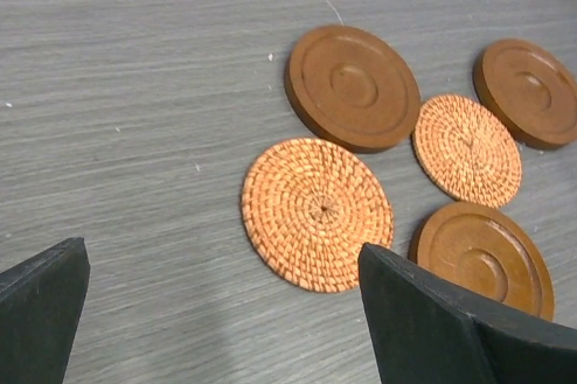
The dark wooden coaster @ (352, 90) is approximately 10.8 centimetres in width.
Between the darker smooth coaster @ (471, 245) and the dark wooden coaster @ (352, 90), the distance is 14.1 centimetres.
